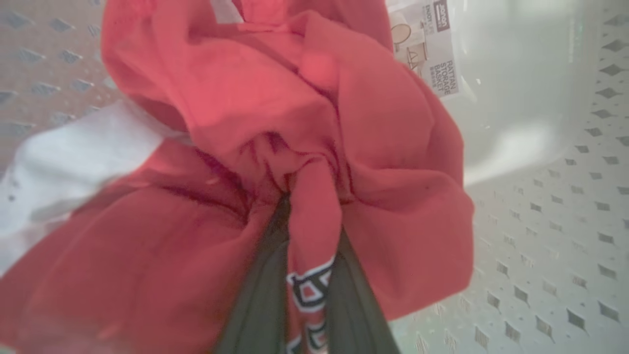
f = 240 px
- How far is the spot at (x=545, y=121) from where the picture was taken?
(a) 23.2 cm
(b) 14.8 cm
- b
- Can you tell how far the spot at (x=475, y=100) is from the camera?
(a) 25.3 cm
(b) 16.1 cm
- b
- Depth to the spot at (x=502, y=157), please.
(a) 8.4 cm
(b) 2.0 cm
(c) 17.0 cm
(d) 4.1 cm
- c
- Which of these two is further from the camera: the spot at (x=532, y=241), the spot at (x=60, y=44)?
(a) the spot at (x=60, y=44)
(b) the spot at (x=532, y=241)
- b
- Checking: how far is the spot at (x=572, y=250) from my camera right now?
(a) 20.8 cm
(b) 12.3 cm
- b
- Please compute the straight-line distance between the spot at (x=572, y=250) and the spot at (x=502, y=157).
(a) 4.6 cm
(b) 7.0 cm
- b
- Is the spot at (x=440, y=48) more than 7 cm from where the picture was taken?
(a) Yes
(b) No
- a
